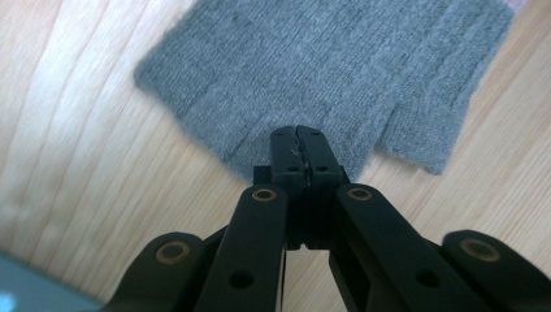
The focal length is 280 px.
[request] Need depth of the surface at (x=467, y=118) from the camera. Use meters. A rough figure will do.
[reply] 0.12 meters.
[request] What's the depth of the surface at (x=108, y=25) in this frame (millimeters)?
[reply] Roughly 99 millimeters from the viewpoint.
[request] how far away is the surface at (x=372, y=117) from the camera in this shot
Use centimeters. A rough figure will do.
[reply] Depth: 11 centimeters.
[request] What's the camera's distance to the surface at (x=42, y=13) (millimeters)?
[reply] It's roughly 96 millimeters from the lens.
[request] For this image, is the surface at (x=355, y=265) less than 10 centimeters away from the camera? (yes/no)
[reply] yes
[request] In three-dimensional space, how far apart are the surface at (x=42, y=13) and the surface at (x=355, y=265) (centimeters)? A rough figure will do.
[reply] Best guess: 13 centimeters.
